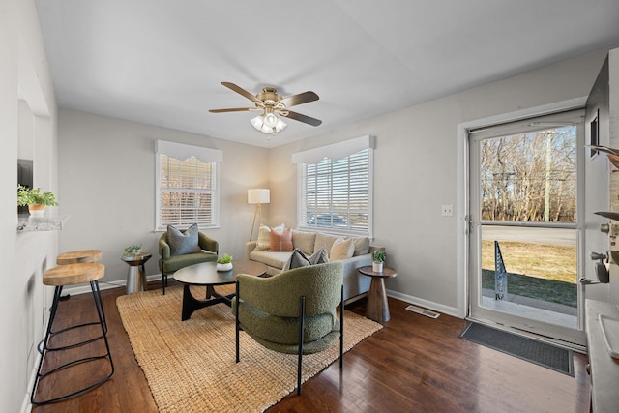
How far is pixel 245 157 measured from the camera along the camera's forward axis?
5297mm

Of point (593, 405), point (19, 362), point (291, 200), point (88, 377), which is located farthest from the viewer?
point (291, 200)

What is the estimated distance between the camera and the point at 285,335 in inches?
69.1

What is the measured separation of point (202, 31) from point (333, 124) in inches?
95.7

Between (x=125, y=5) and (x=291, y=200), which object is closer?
(x=125, y=5)

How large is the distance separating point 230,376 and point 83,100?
356cm

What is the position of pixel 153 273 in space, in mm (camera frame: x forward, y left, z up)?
(4258, 2458, -1050)

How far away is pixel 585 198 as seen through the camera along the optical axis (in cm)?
225

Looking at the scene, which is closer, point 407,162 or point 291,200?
point 407,162

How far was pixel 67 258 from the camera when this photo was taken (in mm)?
2342

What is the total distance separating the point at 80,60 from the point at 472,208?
404 centimetres

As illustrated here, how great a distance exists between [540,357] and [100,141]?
549cm

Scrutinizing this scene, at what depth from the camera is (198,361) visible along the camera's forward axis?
207cm

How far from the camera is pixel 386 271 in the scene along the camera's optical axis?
3021mm

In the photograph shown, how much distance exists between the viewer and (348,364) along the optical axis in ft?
6.82

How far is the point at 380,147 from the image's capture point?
371 centimetres

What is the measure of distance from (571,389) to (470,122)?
235 centimetres

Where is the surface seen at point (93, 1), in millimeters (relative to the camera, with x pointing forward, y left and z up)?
(1692, 1352, 1282)

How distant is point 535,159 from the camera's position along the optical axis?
2578 mm

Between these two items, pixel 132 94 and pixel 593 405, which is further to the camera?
pixel 132 94

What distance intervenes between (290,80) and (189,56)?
0.92 meters

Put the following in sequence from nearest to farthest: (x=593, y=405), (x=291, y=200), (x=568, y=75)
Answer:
(x=593, y=405) → (x=568, y=75) → (x=291, y=200)

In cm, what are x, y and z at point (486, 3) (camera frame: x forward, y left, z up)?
(169, -111, 127)
